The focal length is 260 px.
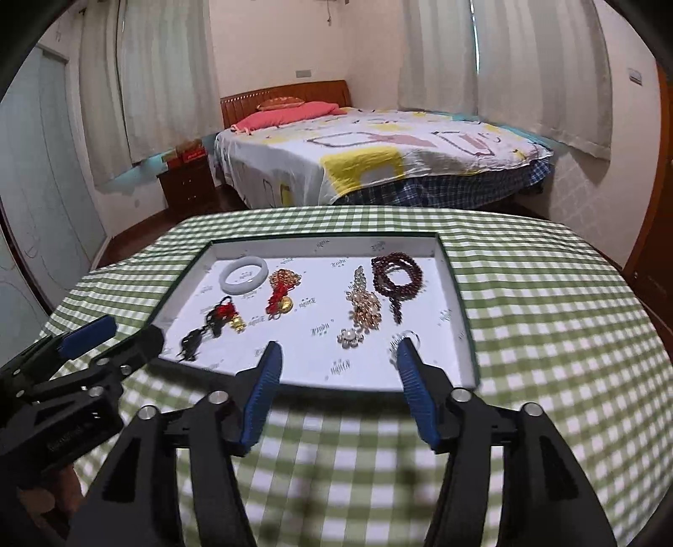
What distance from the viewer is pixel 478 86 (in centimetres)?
113.3

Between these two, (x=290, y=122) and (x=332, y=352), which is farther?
(x=290, y=122)

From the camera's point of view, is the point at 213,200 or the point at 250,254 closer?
the point at 250,254

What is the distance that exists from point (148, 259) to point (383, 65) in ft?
8.163

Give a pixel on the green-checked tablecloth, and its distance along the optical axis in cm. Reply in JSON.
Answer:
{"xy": [547, 319], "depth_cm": 21.8}

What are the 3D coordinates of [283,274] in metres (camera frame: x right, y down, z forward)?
(-0.068, -0.009, 0.311)

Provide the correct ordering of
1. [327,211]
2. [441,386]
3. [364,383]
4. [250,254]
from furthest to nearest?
[327,211], [250,254], [364,383], [441,386]

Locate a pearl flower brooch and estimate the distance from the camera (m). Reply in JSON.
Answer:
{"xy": [348, 336], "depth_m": 0.238}

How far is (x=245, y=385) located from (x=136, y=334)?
82 mm

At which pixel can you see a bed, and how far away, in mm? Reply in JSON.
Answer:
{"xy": [378, 155], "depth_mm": 552}

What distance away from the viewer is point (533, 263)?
0.965 ft

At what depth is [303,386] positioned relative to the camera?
0.167 meters

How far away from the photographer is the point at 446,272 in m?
0.263

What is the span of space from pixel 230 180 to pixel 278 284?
1.712 meters

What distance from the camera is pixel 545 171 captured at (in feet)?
3.084

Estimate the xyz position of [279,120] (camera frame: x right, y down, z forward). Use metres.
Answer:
(-0.473, -1.266, 1.692)

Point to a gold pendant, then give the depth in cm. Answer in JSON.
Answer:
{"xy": [238, 324], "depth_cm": 26.2}

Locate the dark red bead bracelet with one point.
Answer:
(398, 276)

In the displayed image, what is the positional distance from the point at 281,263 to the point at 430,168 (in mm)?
527

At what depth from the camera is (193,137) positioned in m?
1.752

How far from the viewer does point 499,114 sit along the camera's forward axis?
1109mm

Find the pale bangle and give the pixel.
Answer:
[245,275]

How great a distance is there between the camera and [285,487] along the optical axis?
0.137 m
